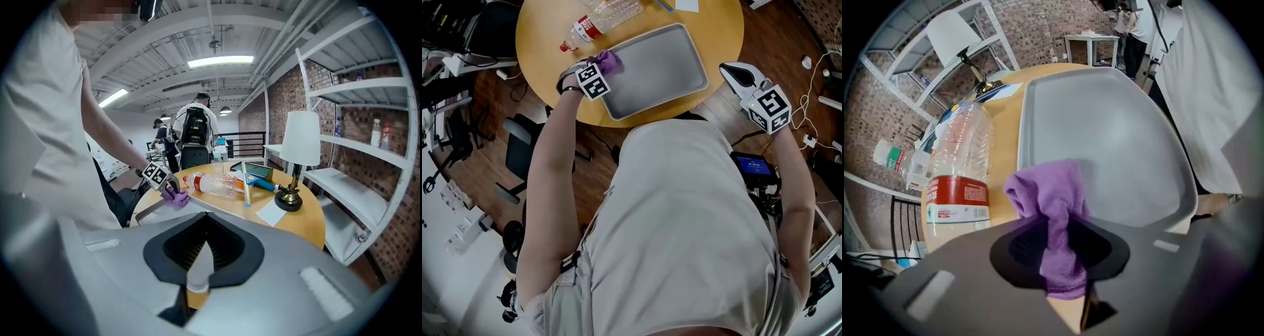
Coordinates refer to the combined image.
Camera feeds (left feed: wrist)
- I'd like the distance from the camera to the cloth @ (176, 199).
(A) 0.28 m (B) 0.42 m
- (B) 0.42 m
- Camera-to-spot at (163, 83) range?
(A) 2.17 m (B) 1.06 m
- (A) 2.17 m
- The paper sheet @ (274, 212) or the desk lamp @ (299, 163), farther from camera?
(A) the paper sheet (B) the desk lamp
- (A) the paper sheet
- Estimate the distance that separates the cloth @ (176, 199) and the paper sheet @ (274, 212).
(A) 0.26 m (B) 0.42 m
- (B) 0.42 m
